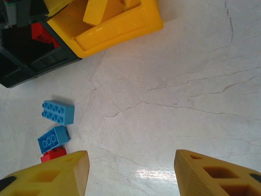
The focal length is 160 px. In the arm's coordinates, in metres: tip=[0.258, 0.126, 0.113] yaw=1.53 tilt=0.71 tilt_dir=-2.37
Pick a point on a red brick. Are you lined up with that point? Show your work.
Red brick: pixel (53, 154)
Where the gripper would land if it went straight down: (179, 130)
Error right in the image ≈ -0.209 m
Error up in the image ≈ -0.058 m
Image right, in the arm's axes = (cos(yaw), sin(yaw)) = (cos(1.53), sin(1.53)) = (0.041, 0.999)
Image up, in the arm's axes = (-sin(yaw), cos(yaw)) = (-0.999, 0.041)
Move = error right × image right + error up × image up = -0.209 × (0.041, 0.999) + (-0.058) × (-0.999, 0.041) = (0.049, -0.211) m
New position = tip + move = (0.258, 0.126) + (0.049, -0.211) = (0.307, -0.085) m
Distance to move = √(0.049² + (-0.211)²) = 0.217 m
Lined up (within 0.02 m)? 0.217 ≥ 0.02, so no
